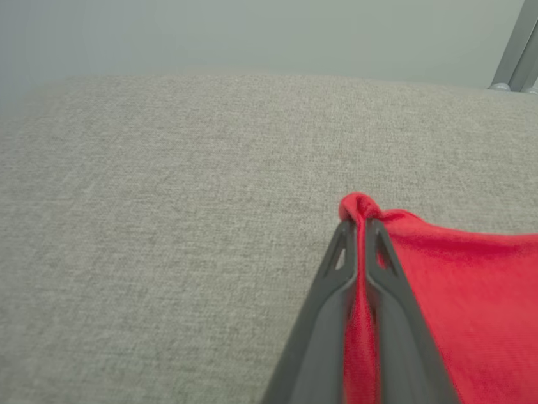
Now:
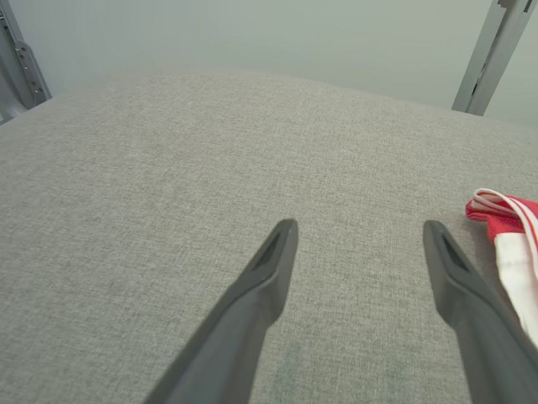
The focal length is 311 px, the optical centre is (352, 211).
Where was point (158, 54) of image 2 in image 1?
[99, 49]
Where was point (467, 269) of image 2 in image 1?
on the gripper
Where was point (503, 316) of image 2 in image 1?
on the gripper
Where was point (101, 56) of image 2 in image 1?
[32, 63]
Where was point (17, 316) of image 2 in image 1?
out of view
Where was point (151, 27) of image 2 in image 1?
[81, 13]
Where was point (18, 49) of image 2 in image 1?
out of view
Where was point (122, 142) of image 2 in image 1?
out of view
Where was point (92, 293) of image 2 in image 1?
out of view
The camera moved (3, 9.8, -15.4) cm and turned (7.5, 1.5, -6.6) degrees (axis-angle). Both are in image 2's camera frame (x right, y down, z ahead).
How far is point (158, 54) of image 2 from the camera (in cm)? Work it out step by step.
In image 1: (99, 49)
Lens distortion: too large to triangulate
Depth by eye ≈ 65.5 cm
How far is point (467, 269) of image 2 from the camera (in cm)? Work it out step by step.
In image 1: it moves with the camera, so can't triangulate
Depth by eye ≈ 8.3 cm
